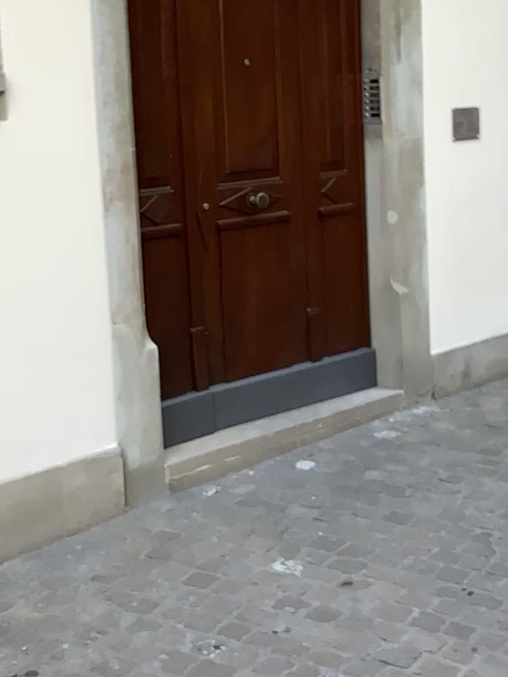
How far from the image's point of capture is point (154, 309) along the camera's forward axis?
463cm

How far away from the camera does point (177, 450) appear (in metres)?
4.69

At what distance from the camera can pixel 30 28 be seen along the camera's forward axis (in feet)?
12.8

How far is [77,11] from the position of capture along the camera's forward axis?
4.02 metres

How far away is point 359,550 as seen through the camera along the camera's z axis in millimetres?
3943

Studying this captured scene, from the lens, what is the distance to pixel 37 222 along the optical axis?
13.1 ft

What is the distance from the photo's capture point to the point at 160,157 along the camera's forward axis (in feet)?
15.0

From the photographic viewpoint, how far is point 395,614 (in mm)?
3515

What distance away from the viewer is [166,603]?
3.62 m
